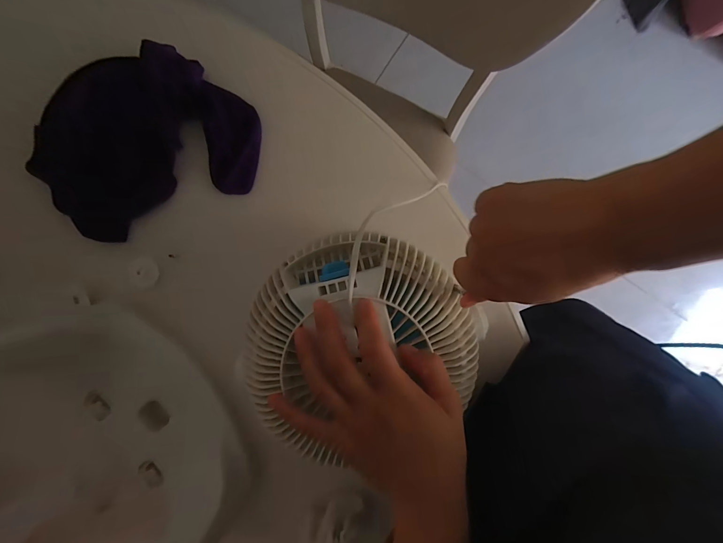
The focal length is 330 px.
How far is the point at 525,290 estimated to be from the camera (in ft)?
0.679

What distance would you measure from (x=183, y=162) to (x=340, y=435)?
33.3cm

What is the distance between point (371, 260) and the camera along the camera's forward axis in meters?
0.310

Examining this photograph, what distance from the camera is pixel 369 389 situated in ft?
0.729

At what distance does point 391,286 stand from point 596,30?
1391 millimetres

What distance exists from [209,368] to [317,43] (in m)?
0.573

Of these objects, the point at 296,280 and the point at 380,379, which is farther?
the point at 296,280

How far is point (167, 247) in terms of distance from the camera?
380 mm

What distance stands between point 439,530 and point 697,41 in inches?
61.94

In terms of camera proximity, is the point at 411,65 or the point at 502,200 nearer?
the point at 502,200

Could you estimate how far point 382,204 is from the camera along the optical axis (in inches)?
15.90

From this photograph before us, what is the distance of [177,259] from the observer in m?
0.379

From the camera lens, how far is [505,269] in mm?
209

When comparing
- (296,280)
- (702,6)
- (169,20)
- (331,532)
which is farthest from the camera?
(702,6)

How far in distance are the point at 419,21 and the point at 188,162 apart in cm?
38.7

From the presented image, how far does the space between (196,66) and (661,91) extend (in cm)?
148.0

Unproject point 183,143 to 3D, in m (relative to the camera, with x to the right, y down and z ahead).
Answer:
(-0.199, -0.143, 0.371)

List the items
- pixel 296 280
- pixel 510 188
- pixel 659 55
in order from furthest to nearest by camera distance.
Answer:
pixel 659 55 → pixel 296 280 → pixel 510 188

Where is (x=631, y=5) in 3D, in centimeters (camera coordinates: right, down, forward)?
(85.3, -83.8, 105.0)

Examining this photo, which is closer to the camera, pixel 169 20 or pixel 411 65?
pixel 169 20

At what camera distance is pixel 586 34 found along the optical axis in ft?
3.639

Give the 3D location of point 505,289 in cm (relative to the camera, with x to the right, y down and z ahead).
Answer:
(9.1, 1.1, 21.0)

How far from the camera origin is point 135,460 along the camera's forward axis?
1.254ft
